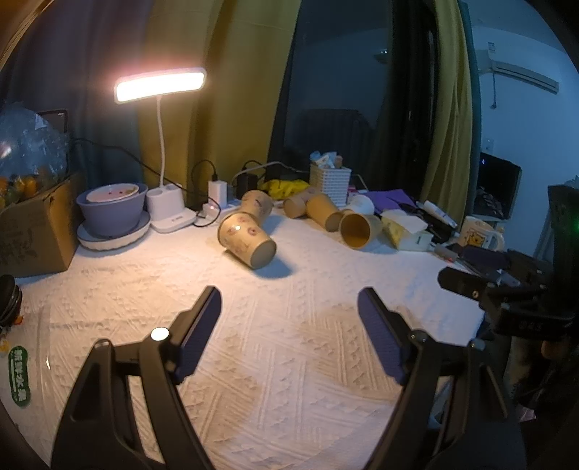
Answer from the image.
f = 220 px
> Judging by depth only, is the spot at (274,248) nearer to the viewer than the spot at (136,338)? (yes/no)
no
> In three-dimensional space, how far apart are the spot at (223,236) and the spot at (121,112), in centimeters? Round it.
about 36cm
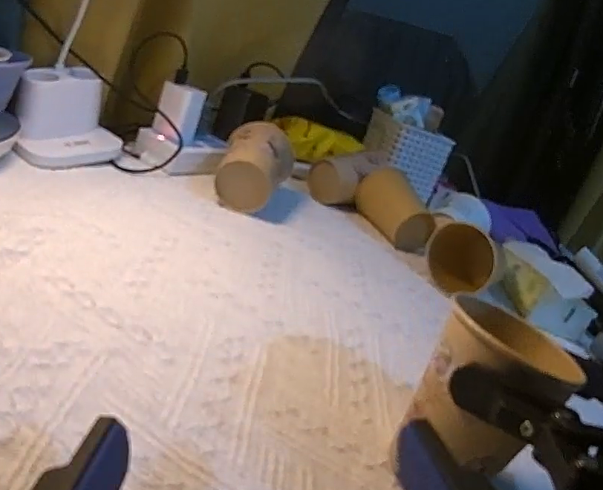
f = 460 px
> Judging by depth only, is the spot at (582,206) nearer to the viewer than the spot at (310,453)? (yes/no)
no
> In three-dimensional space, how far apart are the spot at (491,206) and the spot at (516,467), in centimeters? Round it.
about 55cm
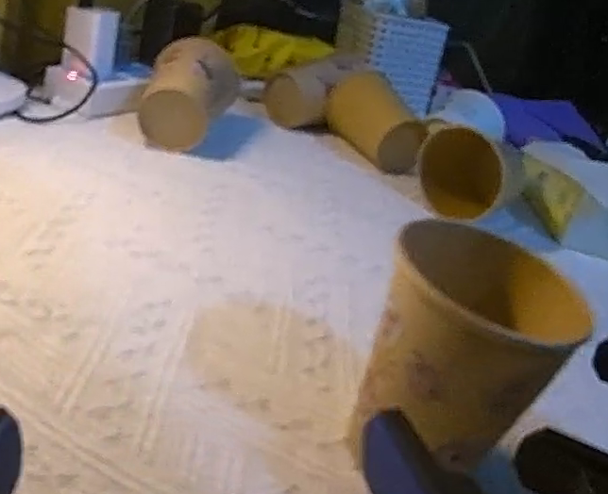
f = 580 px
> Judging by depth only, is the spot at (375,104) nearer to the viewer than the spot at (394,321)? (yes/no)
no
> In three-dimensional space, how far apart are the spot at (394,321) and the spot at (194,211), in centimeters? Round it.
about 20cm
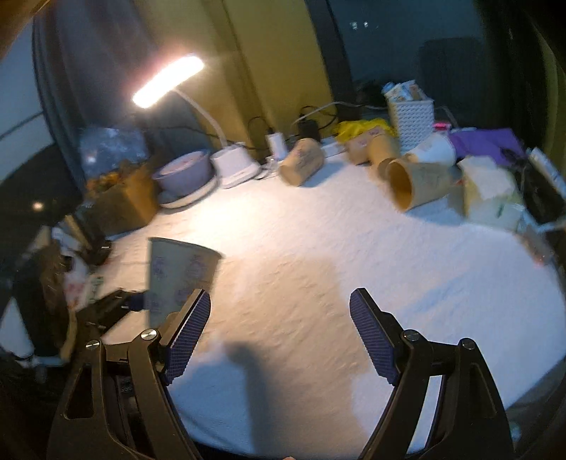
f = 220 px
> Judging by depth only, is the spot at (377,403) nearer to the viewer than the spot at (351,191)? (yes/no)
yes
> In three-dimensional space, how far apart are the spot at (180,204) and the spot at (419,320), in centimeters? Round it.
about 51cm
